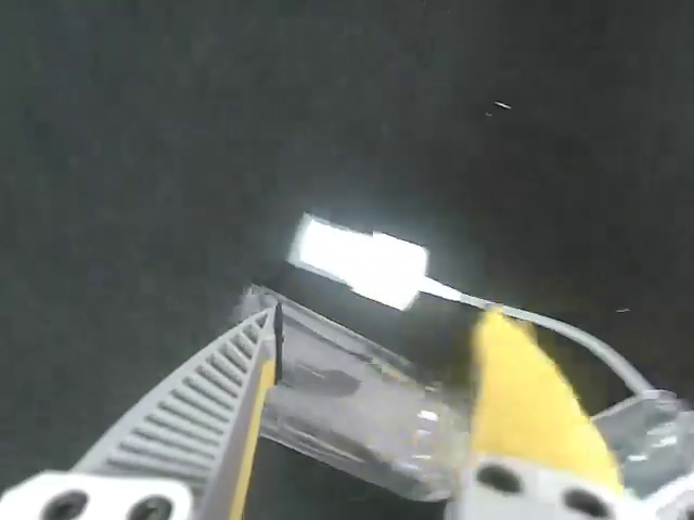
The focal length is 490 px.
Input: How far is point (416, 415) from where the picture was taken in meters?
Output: 0.175 m
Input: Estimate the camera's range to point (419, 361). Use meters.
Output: 0.179 m
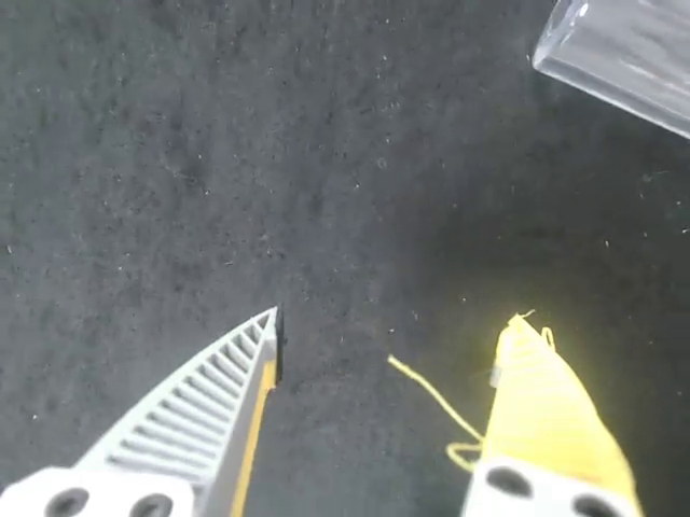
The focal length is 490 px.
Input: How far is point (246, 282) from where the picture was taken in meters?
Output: 0.193 m
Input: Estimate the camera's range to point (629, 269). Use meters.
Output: 0.179 m
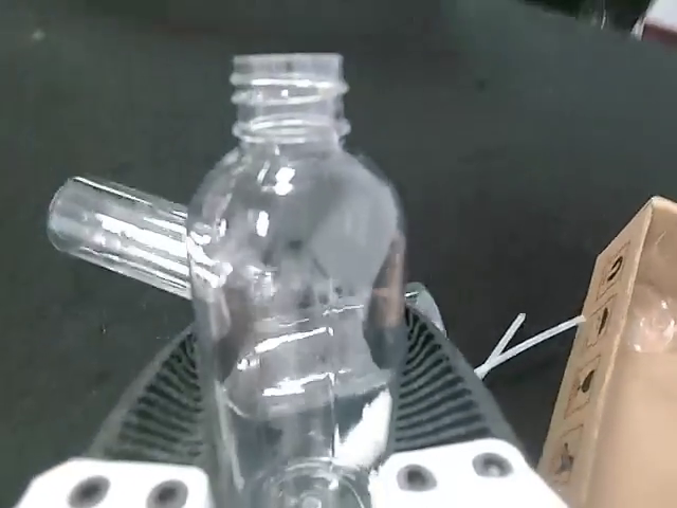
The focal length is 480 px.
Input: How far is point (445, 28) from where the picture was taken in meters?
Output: 0.363 m
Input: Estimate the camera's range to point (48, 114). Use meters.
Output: 0.313 m
